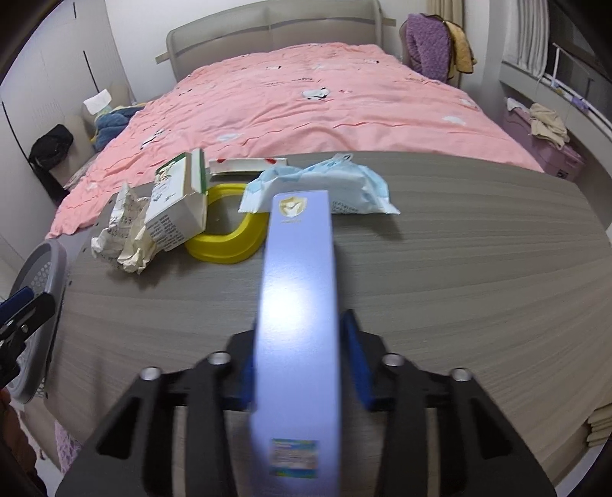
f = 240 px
What depth would a depth sensor at the camera report for the spot at pixel (330,136)? Roughly is fine.
397 millimeters
Can you estimate how far the spot at pixel (246,210) is from the spot at pixel (330,136)? Roughly is fine.
330 millimeters
So how far away from us is the spot at pixel (507,283) in this picture? Roughly is fine.
126 millimeters
depth of the spot at pixel (446,395)
Roughly is fine.
60 millimeters
